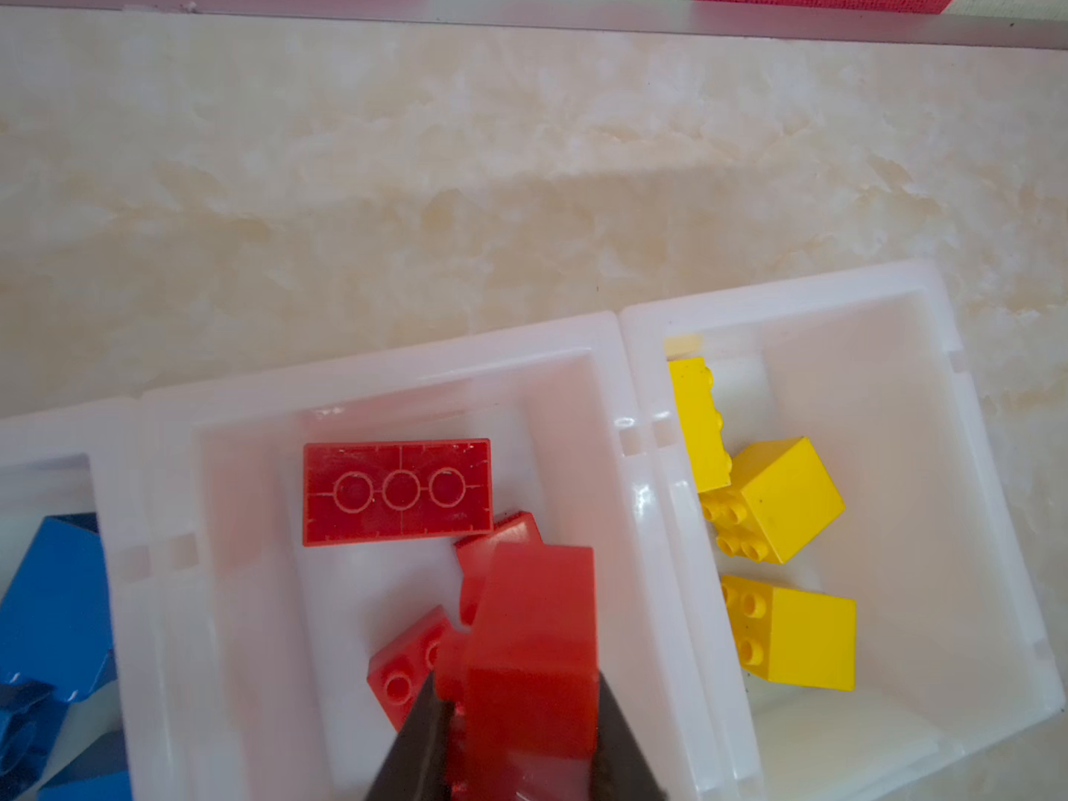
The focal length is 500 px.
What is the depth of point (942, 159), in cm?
28.7
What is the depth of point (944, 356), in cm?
16.7
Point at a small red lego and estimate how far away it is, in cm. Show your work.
Pixel: (382, 491)
Endpoints: (304, 495), (491, 490)
Apparent size = √((491 - 304)² + (495 - 490)²) = 187 px
Actual size ≈ 6.3 cm
Depth = focal length × actual size / apparent size = 500 × 6.3 / 187 = 16.8 cm
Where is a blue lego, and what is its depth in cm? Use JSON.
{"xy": [49, 631], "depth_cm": 14.3}
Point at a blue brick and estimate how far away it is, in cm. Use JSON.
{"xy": [84, 799], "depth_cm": 14.0}
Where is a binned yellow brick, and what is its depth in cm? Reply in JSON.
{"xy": [794, 631], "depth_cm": 19.0}
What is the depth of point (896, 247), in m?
0.27
